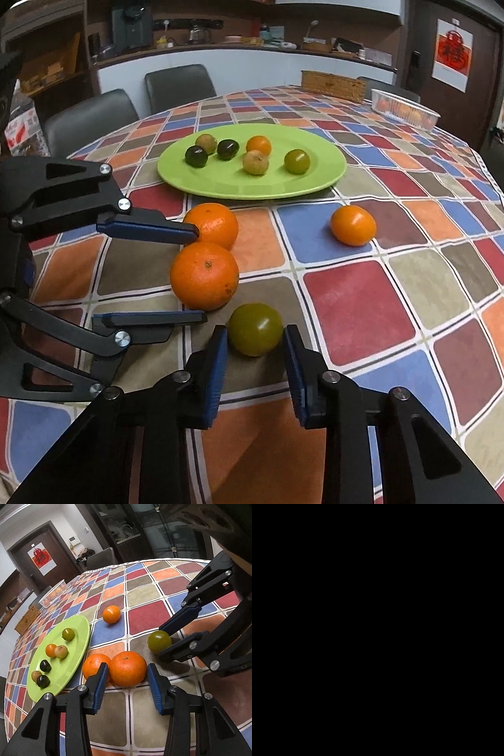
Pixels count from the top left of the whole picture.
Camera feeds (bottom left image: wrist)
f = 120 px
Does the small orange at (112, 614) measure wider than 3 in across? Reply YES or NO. NO
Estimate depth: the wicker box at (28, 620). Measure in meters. 0.673 m
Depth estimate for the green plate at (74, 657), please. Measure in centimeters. 18.5 cm
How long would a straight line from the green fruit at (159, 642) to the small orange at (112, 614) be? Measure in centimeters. 11.1 cm
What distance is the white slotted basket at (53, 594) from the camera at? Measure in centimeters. 65.4 cm
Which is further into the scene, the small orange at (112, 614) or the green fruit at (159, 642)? the small orange
